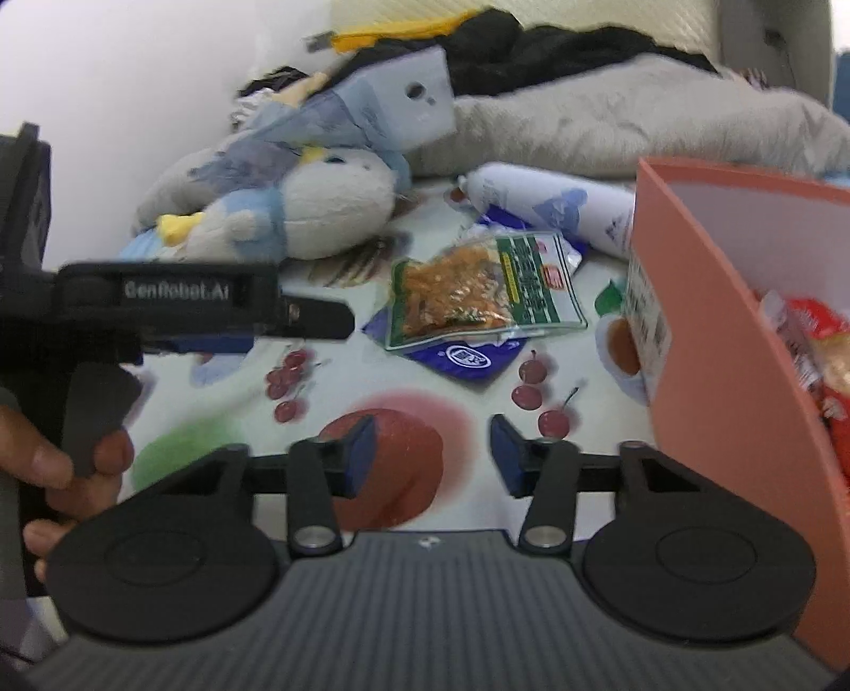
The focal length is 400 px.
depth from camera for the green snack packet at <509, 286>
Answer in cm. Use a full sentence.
The green snack packet at <509, 286> is at a depth of 28.5 centimetres.

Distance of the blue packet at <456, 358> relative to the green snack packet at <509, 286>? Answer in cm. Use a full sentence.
The actual distance between the green snack packet at <509, 286> and the blue packet at <456, 358> is close to 7.0 centimetres.

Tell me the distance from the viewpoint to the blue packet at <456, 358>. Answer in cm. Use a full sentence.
The distance between the lens and the blue packet at <456, 358> is 25.9 centimetres.

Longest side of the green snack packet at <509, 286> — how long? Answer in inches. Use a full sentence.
Tip to tip, the green snack packet at <509, 286> measures about 5.5 inches.

